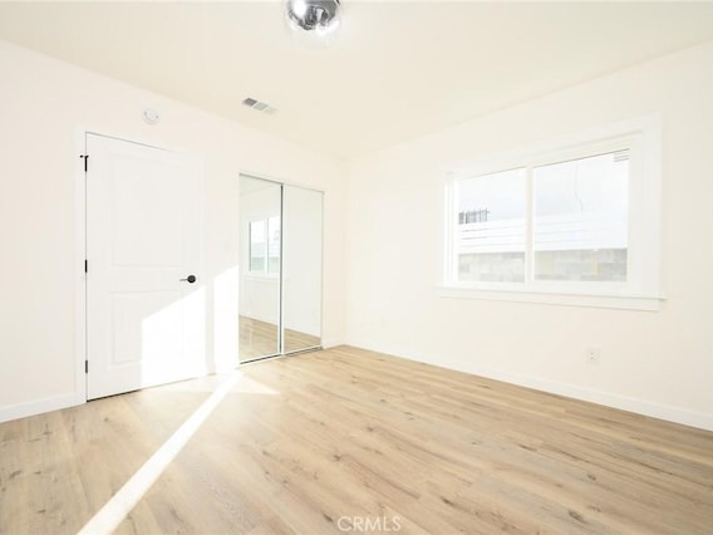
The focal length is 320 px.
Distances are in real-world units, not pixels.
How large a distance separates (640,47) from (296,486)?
3.63m

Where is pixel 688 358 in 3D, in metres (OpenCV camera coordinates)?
(2.37, 0.65, 2.46)

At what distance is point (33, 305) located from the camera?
7.47 feet

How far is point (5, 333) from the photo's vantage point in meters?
2.17

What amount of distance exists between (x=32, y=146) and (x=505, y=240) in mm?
4118

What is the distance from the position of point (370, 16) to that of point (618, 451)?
3.09 meters

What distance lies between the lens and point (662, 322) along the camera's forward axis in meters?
2.55

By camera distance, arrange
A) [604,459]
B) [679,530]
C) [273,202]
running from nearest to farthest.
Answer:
[679,530] → [604,459] → [273,202]

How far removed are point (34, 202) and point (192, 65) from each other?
1.57 metres

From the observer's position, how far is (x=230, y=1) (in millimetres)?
1917

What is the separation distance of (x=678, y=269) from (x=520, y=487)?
205cm

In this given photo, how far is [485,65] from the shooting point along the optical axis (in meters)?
2.59

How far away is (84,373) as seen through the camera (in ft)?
8.19

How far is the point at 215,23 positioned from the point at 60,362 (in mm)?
2719

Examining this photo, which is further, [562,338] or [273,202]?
[273,202]

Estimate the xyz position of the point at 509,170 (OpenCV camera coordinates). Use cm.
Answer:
(153, -98, 338)

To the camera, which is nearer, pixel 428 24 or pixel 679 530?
pixel 679 530

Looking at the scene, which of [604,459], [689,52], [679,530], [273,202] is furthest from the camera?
[273,202]

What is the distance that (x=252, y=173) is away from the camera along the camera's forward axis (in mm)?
3645

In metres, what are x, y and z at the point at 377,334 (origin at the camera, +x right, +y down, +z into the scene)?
(0.27, 0.91, 4.40)

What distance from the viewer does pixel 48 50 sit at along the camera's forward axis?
89.4 inches

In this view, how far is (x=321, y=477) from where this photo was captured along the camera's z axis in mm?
1693

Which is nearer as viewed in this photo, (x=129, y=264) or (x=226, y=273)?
(x=129, y=264)
